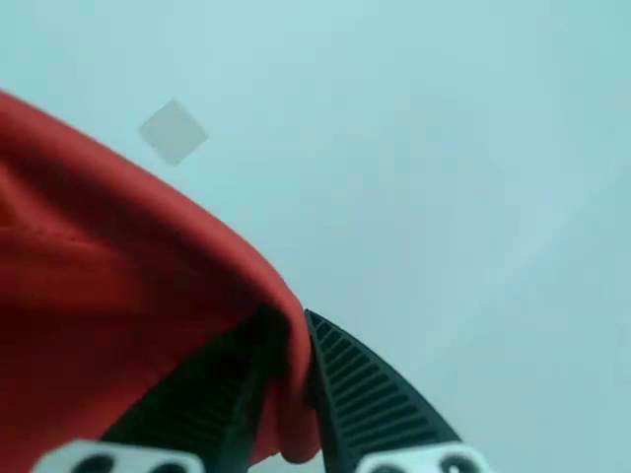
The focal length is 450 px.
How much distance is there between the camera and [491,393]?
0.504 meters

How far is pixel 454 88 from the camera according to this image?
443mm
